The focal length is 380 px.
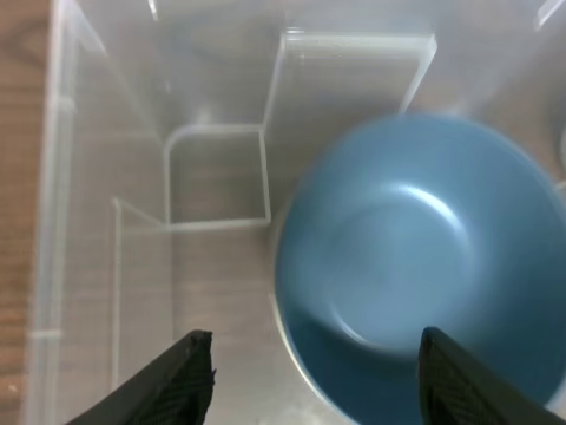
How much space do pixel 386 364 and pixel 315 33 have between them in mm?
190

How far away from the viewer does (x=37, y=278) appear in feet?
0.41

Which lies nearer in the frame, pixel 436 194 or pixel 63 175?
pixel 63 175

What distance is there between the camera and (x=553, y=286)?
0.656 ft

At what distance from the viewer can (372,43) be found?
21.2 centimetres

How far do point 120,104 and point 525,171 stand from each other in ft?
0.71

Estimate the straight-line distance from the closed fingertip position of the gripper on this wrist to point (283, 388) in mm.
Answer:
169

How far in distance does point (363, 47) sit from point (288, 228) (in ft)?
0.37

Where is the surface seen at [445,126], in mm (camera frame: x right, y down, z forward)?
(90, -47, 207)

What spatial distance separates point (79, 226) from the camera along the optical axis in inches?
5.57

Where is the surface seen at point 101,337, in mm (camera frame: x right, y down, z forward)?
(-69, 47, 149)

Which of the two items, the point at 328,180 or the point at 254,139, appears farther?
the point at 254,139

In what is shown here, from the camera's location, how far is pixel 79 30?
15.6cm

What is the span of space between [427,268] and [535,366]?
8.0 centimetres

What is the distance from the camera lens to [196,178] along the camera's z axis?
0.28 metres

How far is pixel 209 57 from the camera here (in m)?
0.21

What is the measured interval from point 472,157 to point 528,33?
0.08 m

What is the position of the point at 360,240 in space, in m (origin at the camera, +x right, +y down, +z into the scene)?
(0.050, 0.018, 0.246)

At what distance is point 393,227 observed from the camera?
25.0 cm

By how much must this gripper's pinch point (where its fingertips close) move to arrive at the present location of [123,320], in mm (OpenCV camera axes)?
(-74, 13, 75)

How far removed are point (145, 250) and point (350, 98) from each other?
163mm

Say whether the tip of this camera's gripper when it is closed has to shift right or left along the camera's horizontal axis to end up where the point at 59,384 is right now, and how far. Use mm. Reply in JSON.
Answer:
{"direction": "left", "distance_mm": 74}

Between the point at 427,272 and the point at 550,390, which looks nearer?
the point at 550,390

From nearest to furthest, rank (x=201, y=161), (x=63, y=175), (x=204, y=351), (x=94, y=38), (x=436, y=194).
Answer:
(x=204, y=351), (x=63, y=175), (x=94, y=38), (x=436, y=194), (x=201, y=161)

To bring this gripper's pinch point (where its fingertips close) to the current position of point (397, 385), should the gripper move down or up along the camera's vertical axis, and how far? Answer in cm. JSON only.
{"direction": "down", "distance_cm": 6.0}

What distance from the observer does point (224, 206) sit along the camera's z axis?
273mm

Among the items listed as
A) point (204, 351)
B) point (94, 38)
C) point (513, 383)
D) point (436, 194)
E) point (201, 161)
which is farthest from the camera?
point (201, 161)
